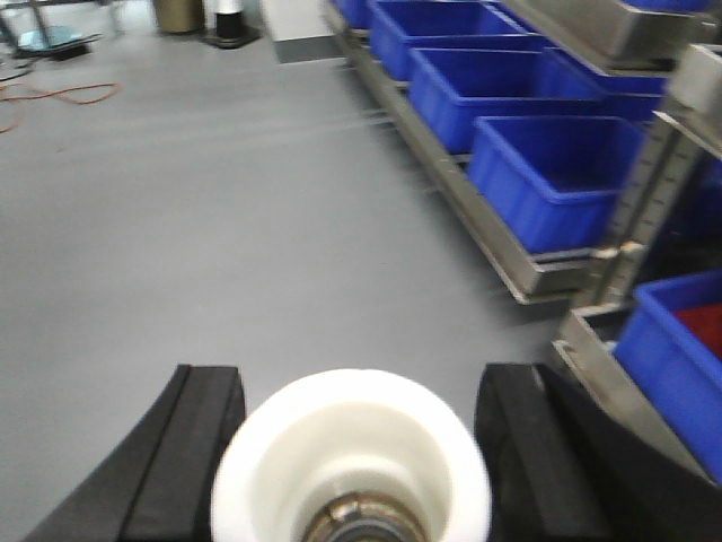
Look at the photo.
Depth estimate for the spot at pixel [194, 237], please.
53.8 in
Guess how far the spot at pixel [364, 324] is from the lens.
46.1 in
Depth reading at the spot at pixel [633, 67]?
35.7 in
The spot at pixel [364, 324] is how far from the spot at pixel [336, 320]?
2.4 in
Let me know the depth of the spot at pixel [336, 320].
46.5 in
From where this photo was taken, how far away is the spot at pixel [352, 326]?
46.0 in
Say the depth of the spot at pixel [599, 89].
56.0 in
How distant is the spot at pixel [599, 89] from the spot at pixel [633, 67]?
21.7 in
